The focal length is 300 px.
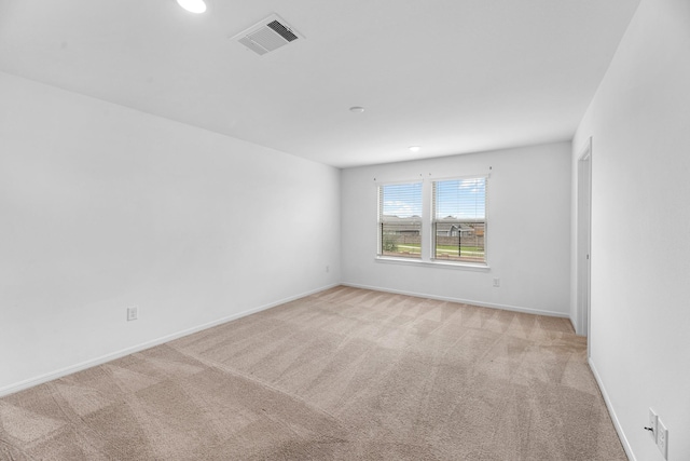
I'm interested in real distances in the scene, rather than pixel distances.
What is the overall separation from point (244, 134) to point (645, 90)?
381 cm

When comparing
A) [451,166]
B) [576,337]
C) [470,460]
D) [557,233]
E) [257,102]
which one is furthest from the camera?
[451,166]

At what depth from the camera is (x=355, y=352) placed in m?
3.14

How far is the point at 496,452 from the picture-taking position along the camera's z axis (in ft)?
5.77

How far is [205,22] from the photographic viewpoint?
1.73m

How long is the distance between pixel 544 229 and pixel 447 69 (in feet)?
10.7

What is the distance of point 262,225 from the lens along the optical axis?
180 inches

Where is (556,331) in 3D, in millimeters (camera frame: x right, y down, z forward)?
(2627, 1256, 3680)

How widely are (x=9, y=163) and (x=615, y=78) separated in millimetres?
4589

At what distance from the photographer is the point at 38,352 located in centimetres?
250

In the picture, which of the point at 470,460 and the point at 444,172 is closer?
the point at 470,460

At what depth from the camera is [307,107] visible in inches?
118

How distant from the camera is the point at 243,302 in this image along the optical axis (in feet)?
14.0

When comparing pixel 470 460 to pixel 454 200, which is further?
pixel 454 200

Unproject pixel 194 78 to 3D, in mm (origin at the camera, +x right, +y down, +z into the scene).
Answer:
(-1231, -1244, 2430)

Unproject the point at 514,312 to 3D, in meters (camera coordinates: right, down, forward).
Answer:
(2.58, 1.25, 4.52)

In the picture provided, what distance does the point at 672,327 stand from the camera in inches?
49.5

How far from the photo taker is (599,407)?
85.4 inches

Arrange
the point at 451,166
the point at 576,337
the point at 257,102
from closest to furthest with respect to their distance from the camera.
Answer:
the point at 257,102 → the point at 576,337 → the point at 451,166

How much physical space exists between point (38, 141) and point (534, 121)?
4.86 meters

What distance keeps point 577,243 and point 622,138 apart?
2.11 metres

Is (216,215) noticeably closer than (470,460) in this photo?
No

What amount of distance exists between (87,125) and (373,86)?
8.72 feet
